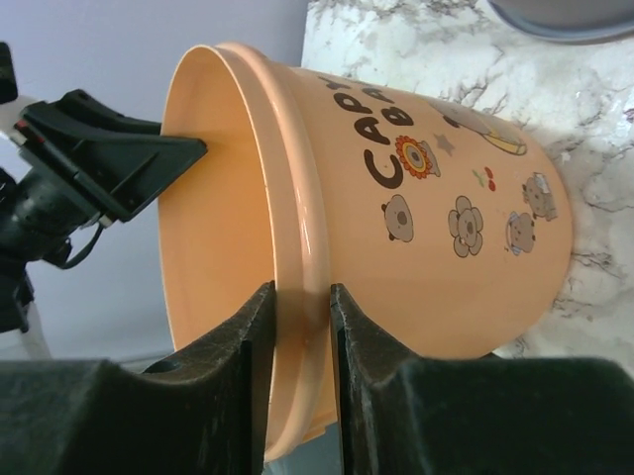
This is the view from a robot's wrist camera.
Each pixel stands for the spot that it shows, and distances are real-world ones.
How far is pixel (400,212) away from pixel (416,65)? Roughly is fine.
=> 315mm
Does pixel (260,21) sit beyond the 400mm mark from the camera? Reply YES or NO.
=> YES
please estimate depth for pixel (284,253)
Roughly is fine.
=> 135mm
